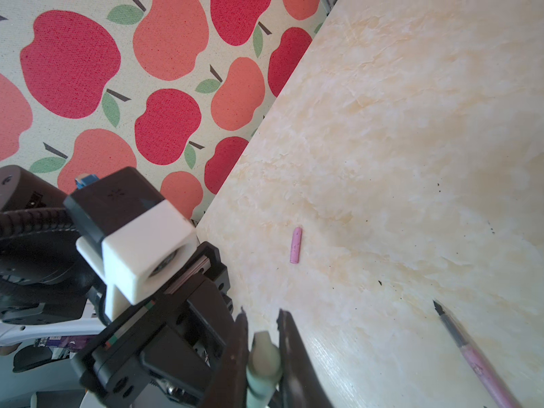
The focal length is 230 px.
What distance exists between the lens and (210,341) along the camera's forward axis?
0.476 ft

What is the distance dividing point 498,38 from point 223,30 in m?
0.514

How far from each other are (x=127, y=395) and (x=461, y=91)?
1.513ft

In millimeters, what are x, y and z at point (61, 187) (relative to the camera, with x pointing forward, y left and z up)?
(500, 483, 36)

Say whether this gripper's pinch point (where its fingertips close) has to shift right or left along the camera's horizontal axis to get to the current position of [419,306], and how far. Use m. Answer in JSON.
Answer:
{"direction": "right", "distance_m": 0.171}

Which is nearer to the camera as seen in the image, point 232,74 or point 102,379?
point 102,379

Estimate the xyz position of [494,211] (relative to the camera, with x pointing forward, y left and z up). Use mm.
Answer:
(255, -238, -7)

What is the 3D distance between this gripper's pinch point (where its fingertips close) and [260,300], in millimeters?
343

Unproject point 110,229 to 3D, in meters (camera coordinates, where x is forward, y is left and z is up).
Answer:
(0.085, 0.062, -0.009)

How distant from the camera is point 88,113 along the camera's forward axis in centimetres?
46.8

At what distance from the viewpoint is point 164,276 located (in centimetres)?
10.7

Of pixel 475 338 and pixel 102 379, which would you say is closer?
pixel 102 379

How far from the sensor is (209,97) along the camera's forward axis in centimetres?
58.2

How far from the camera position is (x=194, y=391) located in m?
0.121

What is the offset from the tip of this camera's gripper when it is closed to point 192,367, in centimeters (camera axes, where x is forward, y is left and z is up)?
(2.9, 3.8, -3.6)

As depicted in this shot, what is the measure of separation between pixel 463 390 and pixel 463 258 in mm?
116

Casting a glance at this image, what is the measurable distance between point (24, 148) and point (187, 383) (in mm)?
591

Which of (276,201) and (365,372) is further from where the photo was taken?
(276,201)

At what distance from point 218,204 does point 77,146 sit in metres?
0.339

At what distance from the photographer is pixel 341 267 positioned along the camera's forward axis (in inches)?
13.50

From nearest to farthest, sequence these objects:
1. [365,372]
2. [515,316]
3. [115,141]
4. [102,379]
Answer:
[102,379]
[515,316]
[365,372]
[115,141]

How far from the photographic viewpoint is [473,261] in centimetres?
25.3

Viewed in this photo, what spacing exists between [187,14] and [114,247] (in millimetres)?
589

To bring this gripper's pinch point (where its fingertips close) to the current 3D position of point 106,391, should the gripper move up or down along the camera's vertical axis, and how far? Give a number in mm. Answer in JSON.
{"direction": "down", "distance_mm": 49}

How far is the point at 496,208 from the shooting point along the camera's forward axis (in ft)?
0.838

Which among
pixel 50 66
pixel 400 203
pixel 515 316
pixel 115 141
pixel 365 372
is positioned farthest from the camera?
pixel 115 141

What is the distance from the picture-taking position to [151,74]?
49.6cm
